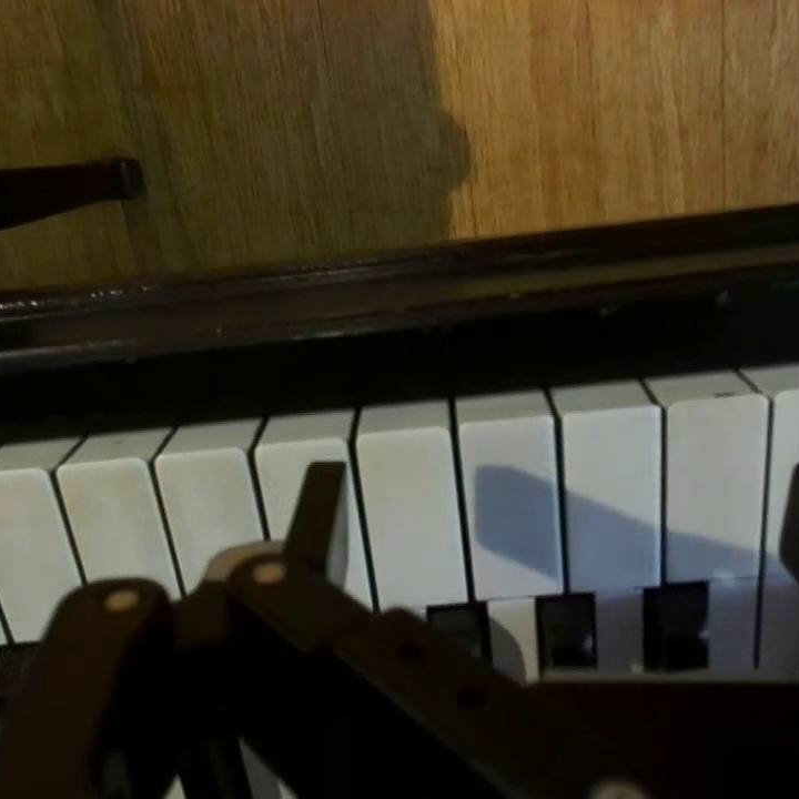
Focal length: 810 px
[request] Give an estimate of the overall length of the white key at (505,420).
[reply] Looks like 5 cm.
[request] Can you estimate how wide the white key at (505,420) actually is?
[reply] I'd say 2 cm.
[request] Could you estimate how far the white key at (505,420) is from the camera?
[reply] Maybe 18 cm.
